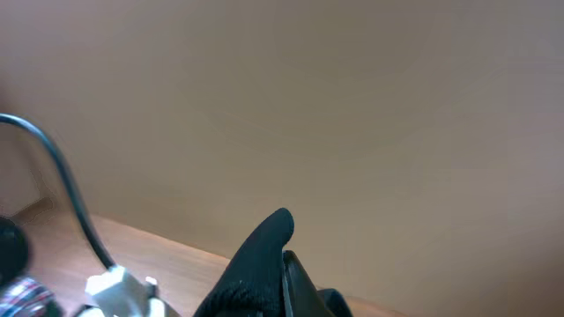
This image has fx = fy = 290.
Q1. Tell me the distance from the viewpoint to the spot at pixel <530, 116>. I need it in inches.
A1. 15.9 in, roughly.

Q2. Has the spot at pixel <417, 18> got more than 28 in of space between it and the camera? (Y/N)
A2. N

Q3. Which lies at a shorter distance from the camera: the spot at pixel <488, 300> or the spot at pixel <375, 145>?
A3. Going with the spot at pixel <375, 145>.

Q4. Which is closest to the camera between the spot at pixel <38, 118> and the spot at pixel <239, 25>?
A4. Closer: the spot at pixel <239, 25>

Q5. Depth reading at the spot at pixel <399, 232> (inches)?
A5. Close to 23.1 in.

